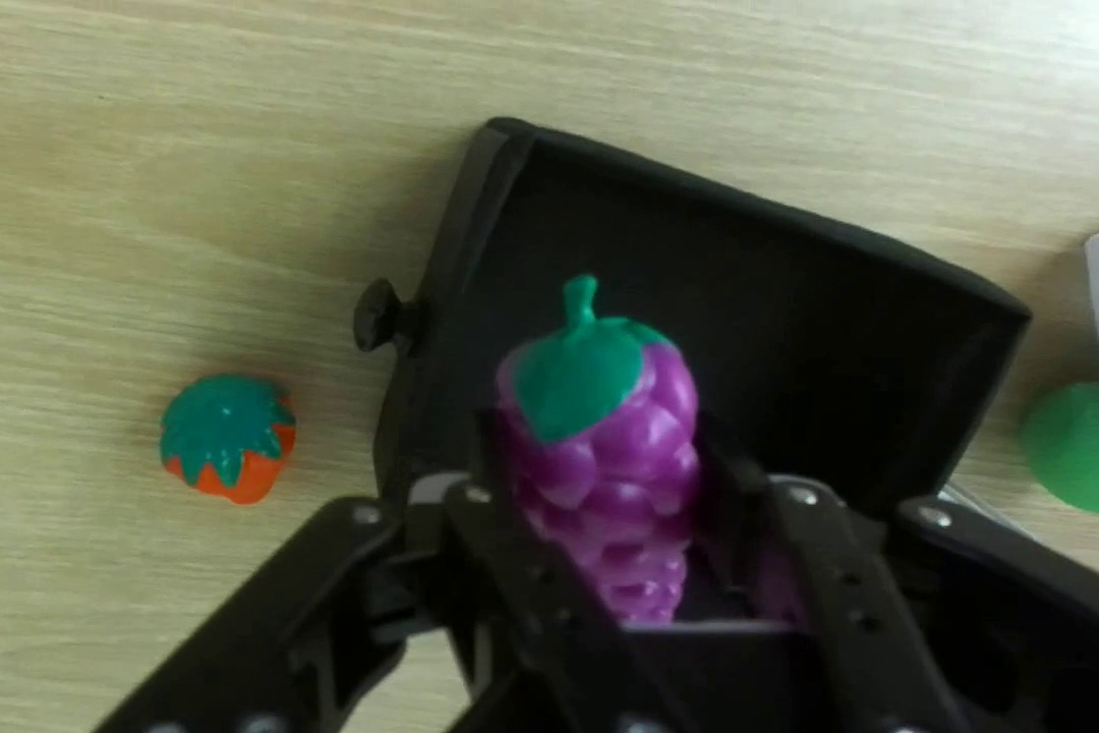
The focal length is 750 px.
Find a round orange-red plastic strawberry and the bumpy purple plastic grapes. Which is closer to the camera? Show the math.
Round orange-red plastic strawberry: at (228, 437), depth ≈ 24.1 cm
Bumpy purple plastic grapes: at (626, 458), depth ≈ 13.4 cm
Comparison: 13.4 < 24.1
Closer to the camera: bumpy purple plastic grapes
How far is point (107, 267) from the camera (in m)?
0.255
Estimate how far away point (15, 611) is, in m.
0.306
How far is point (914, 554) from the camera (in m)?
0.116
